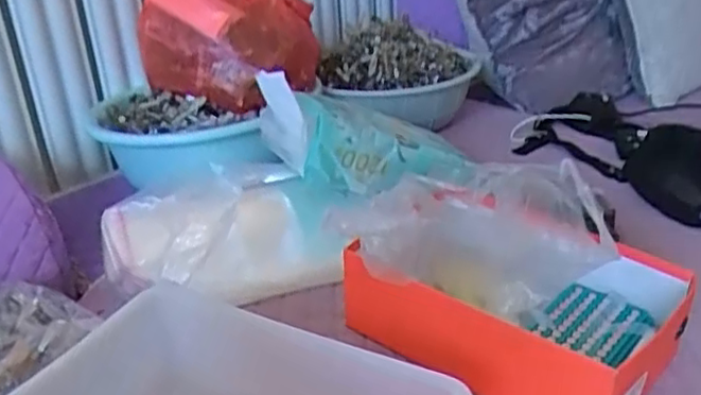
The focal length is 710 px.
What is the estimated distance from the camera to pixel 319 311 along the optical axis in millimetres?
796

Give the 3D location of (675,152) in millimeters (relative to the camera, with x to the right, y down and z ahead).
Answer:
(441, -61, 947)

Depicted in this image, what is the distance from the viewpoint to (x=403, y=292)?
695 mm

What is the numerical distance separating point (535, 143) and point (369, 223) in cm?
58.0

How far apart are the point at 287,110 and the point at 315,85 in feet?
0.861

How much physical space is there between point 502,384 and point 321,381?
17.4 cm

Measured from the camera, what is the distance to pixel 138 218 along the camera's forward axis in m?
0.833

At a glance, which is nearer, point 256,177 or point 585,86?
point 256,177

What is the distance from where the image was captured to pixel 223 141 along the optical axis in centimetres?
97.5

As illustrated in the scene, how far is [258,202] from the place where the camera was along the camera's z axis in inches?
35.78

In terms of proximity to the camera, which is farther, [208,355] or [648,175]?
[648,175]

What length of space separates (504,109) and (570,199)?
65.2 centimetres

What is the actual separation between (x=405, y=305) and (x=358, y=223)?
0.399 ft

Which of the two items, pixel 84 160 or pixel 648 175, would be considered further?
pixel 84 160

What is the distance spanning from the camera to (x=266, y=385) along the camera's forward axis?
2.083 ft

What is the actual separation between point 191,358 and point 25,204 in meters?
0.355

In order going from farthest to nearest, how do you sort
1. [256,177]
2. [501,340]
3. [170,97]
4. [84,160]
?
[84,160]
[170,97]
[256,177]
[501,340]

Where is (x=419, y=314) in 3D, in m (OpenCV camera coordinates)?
(0.068, 0.115, 0.694)

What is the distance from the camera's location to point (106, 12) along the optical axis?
115.7cm

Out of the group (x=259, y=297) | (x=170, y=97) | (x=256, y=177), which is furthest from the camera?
(x=170, y=97)

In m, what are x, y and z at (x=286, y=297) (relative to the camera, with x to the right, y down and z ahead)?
(-0.072, 0.114, 0.809)

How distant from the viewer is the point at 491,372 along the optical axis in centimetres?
66.0

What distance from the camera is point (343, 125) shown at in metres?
0.841
